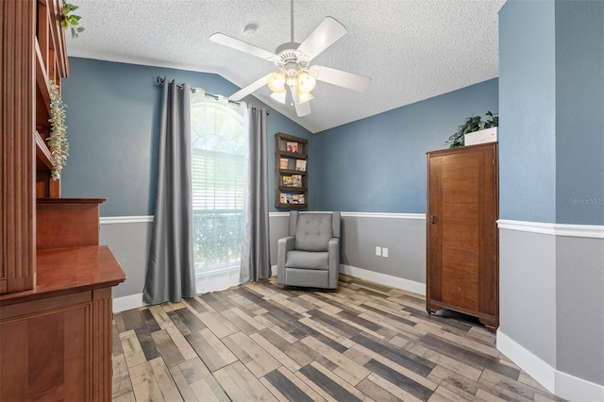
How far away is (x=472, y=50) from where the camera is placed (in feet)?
7.16

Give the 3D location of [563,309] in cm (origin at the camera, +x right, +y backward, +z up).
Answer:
(145, -140, -60)

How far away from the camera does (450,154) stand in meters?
2.26

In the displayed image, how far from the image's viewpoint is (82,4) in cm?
181

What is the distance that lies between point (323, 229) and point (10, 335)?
300 cm

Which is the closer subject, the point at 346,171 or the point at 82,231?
the point at 82,231

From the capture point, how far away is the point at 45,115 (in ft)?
4.90

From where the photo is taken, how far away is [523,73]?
5.47 feet

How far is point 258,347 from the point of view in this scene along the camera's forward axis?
1.84 meters

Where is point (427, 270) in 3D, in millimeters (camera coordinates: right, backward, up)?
(1203, -2436, -667)

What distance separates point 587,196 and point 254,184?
117 inches

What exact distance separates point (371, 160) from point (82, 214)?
121 inches

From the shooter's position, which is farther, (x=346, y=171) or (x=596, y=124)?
(x=346, y=171)

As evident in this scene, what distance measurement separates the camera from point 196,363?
1.67 meters

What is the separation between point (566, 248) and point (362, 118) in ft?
8.81

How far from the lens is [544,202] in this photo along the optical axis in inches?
58.9

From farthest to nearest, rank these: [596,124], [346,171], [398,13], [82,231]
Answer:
[346,171] > [398,13] > [82,231] > [596,124]

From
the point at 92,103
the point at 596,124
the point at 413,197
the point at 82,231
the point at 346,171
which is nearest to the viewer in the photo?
the point at 596,124

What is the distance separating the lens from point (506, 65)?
1.82 metres

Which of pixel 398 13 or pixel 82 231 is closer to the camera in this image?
pixel 82 231

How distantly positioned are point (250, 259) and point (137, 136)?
1908 mm

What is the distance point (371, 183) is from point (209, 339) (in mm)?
2596

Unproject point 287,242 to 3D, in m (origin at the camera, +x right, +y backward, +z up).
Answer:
(-0.18, -3.19, -0.53)
